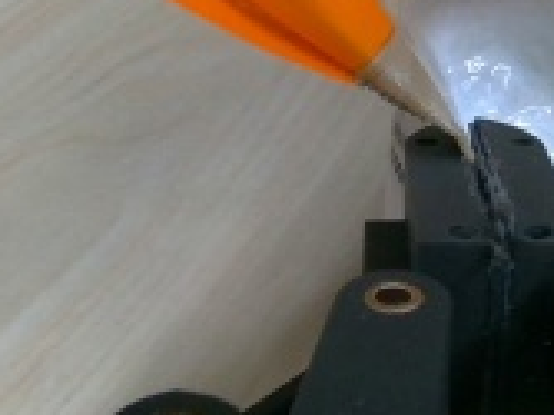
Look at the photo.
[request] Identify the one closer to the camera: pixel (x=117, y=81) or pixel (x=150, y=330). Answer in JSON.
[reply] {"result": "pixel (x=150, y=330)"}
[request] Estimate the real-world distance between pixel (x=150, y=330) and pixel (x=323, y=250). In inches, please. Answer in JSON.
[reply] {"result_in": 1.6}
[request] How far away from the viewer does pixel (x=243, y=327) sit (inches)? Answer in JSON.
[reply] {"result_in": 6.2}
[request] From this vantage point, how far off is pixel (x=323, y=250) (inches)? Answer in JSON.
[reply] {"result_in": 6.6}
